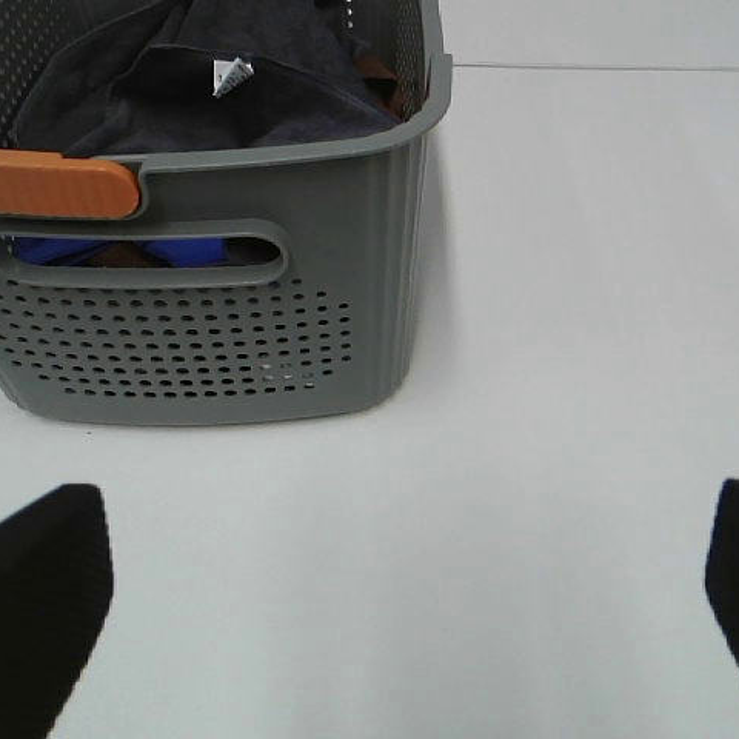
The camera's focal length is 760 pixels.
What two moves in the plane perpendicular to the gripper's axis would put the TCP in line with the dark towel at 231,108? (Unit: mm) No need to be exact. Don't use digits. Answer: left: one hundred seven millimetres, then up: thirty-six millimetres
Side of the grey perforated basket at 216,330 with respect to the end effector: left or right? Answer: left
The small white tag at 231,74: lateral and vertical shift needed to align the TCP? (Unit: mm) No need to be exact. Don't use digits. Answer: left: ninety-eight millimetres, then up: fifty-seven millimetres
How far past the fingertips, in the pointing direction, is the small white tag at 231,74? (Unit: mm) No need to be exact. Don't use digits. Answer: three hundred sixty-six millimetres
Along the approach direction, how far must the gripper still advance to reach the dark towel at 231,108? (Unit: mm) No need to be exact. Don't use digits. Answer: three hundred ninety-eight millimetres
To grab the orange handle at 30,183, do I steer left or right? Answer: left
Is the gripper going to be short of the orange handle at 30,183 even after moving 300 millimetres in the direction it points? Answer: no
